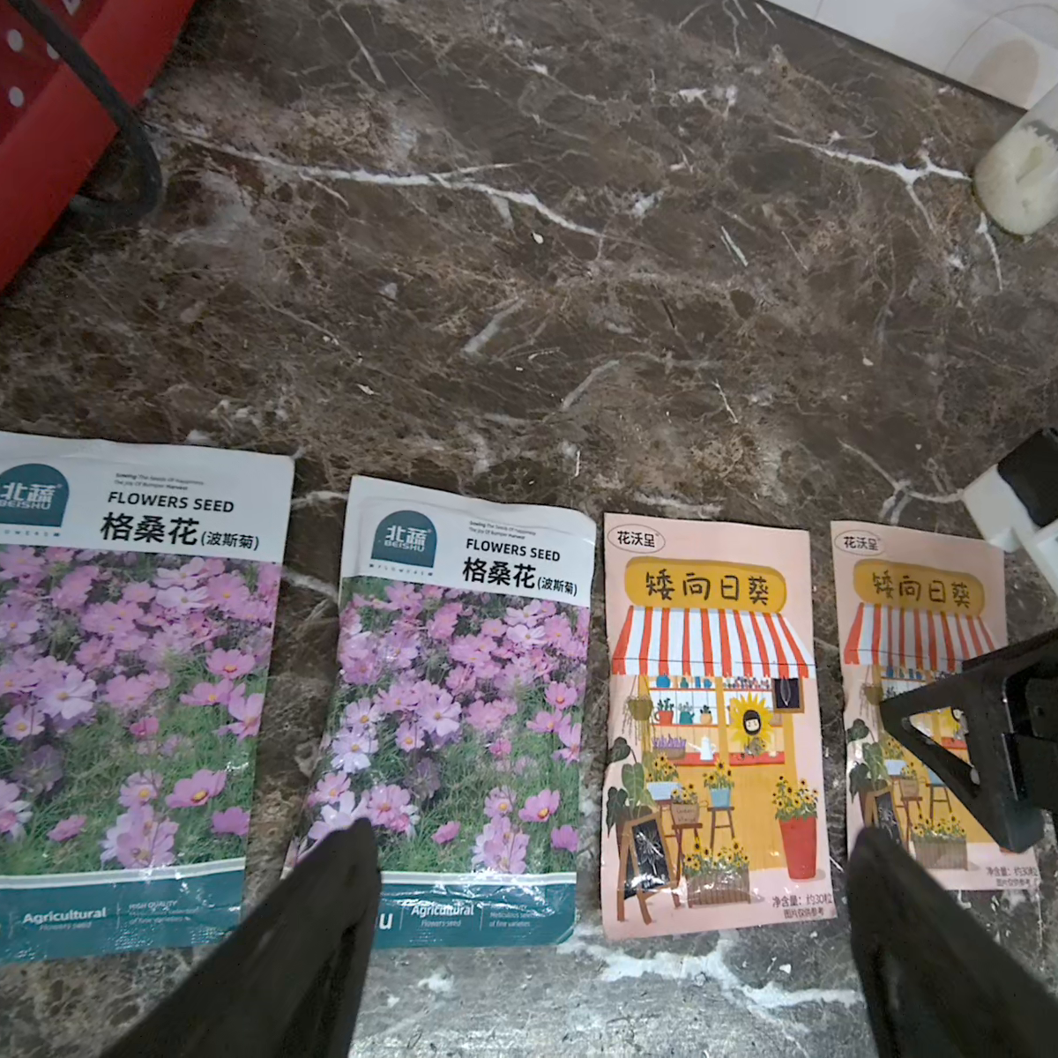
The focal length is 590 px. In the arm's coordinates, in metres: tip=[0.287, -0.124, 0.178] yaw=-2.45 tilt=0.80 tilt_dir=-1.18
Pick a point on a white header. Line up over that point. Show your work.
White header: at (38, 490)
Where the gripper would land: (489, 772)
Offset right in the picture: about -0.171 m
Offset up in the picture: about 0.098 m
Picture right, in the arm's axes = (cos(yaw), sin(yaw)) = (cos(-2.45), sin(-2.45)) = (-0.770, -0.638)
Picture up, in the arm's axes = (-sin(yaw), cos(yaw)) = (0.638, -0.770)
Move = offset right * picture right + offset up * picture up = -0.171 * (-0.770, -0.638) + 0.098 * (0.638, -0.770) = (0.194, 0.034) m
Goal = tip + move = (0.287, -0.124) + (0.194, 0.034) = (0.481, -0.090) m
Distance to move = sqrt(0.194^2 + 0.034^2) = 0.197 m
Lined up before moving (within 0.02 m)? 0.197 >= 0.02, so no
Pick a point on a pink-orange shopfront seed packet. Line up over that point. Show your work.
Pink-orange shopfront seed packet: at (713, 835)
Where the gripper would land: (489, 772)
Offset right in the picture: about 0.101 m
Offset up in the picture: about -0.028 m
Picture right, in the arm's axes = (cos(yaw), sin(yaw)) = (cos(-2.45), sin(-2.45)) = (-0.770, -0.638)
Picture up, in the arm's axes = (-sin(yaw), cos(yaw)) = (0.638, -0.770)
Move = offset right * picture right + offset up * picture up = 0.101 * (-0.770, -0.638) + (-0.028) * (0.638, -0.770) = (-0.096, -0.043) m
Goal = tip + move = (0.287, -0.124) + (-0.096, -0.043) = (0.191, -0.167) m
Distance to move = sqrt((-0.096)^2 + (-0.043)^2) = 0.105 m
Lined up before moving (within 0.02 m)? 0.105 >= 0.02, so no
